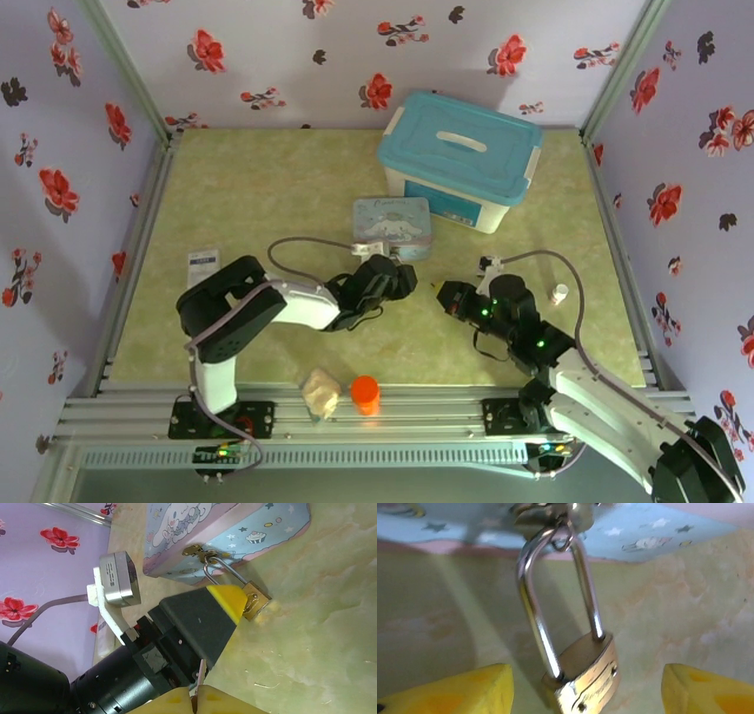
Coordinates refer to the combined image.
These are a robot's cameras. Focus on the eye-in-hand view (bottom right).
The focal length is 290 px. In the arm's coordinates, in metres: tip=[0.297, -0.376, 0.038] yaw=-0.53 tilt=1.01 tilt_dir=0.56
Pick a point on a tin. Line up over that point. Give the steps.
Tin: pixel (438, 506)
Where the gripper would land: (586, 660)
Error right in the image ≈ -0.054 m
Error up in the image ≈ 0.031 m
Image right, in the arm's axes = (cos(yaw), sin(yaw)) = (cos(-0.53), sin(-0.53)) = (0.863, -0.506)
Image up, in the arm's axes = (-sin(yaw), cos(yaw)) = (0.506, 0.863)
Move = error right × image right + error up × image up = -0.054 × (0.863, -0.506) + 0.031 × (0.506, 0.863) = (-0.031, 0.054) m
New position = tip + move = (0.297, -0.376) + (-0.031, 0.054) = (0.266, -0.322) m
Distance to move = √((-0.031)² + 0.054²) = 0.062 m
Lined up before moving (within 0.02 m)? 0.062 ≥ 0.02, so no
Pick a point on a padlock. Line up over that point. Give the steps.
Padlock: pixel (583, 687)
Where the gripper would land: (586, 660)
Error right in the image ≈ 0.000 m
Error up in the image ≈ -0.008 m
Image right, in the arm's axes = (cos(yaw), sin(yaw)) = (cos(-0.53), sin(-0.53)) = (0.863, -0.506)
Image up, in the arm's axes = (-sin(yaw), cos(yaw)) = (0.506, 0.863)
Move = error right × image right + error up × image up = 0.000 × (0.863, -0.506) + (-0.008) × (0.506, 0.863) = (-0.004, -0.007) m
New position = tip + move = (0.297, -0.376) + (-0.004, -0.007) = (0.293, -0.383) m
Distance to move = √((-0.004)² + (-0.007)²) = 0.008 m
Lined up before moving (within 0.02 m)? 0.008 < 0.02, so yes
